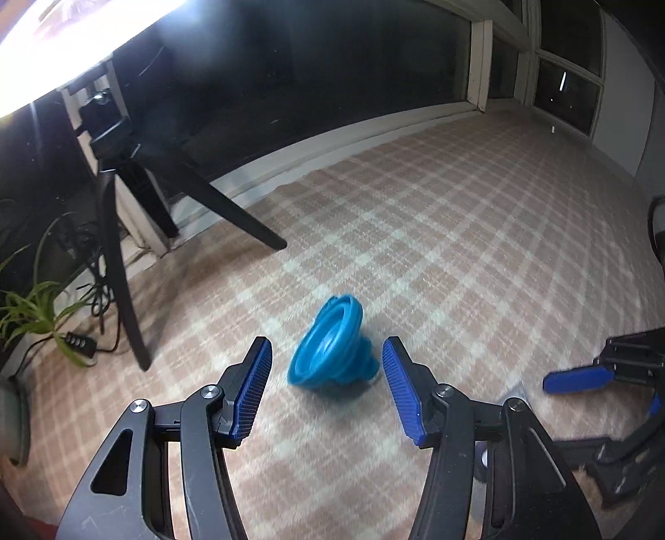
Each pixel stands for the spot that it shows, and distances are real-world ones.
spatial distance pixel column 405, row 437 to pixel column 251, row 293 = 0.164 m
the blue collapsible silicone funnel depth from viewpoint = 0.121 m
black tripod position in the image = column 111, row 222
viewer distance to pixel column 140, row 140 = 0.113 m
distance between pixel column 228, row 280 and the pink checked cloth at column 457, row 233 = 0.231 m
